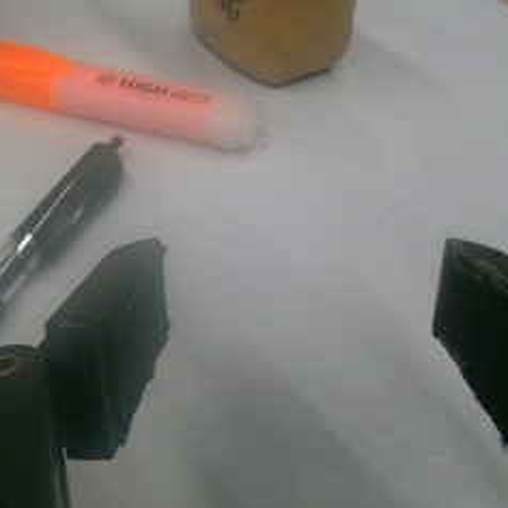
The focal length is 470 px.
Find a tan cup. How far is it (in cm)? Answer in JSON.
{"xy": [278, 37], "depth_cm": 20.7}
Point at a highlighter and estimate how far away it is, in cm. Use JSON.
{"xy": [7, 69], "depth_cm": 18.1}
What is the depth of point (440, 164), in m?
0.209
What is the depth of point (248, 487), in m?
0.114
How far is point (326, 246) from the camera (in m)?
0.167
